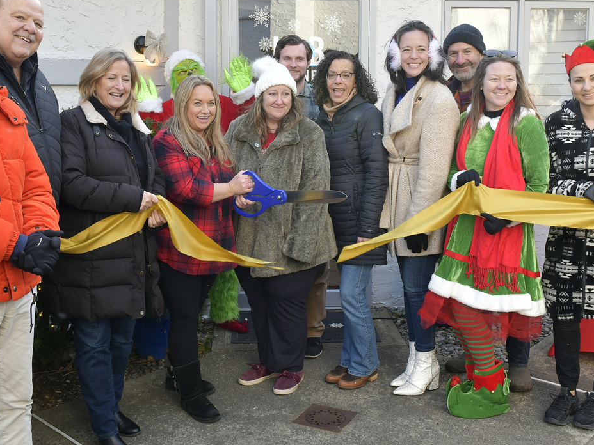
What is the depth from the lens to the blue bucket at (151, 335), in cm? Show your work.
Edge pixels: (144, 316), (144, 358)
True size across the view ≈ 25.9 cm
Size in the image = 358 - 316 = 42 px
Focal length ≈ 640 px
Distance from the camera = focal length * true size / size in the image = 640 * 25.9 / 42 = 394.7 cm
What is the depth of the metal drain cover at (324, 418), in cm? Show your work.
Edge pixels: (293, 422), (356, 412)
True size across the view ≈ 37.4 cm
Size in the image = sqrt((356 - 293)^2 + (422 - 412)^2) = 64 px
Distance from the camera = focal length * true size / size in the image = 640 * 37.4 / 64 = 374.0 cm
